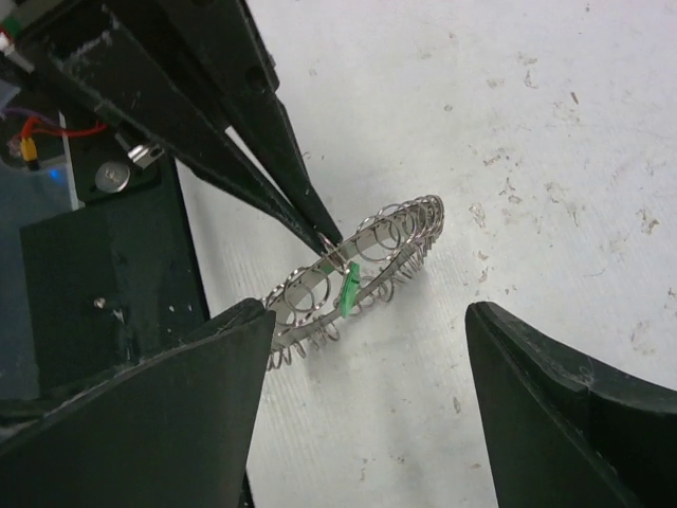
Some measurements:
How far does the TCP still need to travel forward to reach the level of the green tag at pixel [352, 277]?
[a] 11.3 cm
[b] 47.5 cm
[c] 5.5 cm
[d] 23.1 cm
c
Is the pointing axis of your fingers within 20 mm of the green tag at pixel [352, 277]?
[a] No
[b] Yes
a
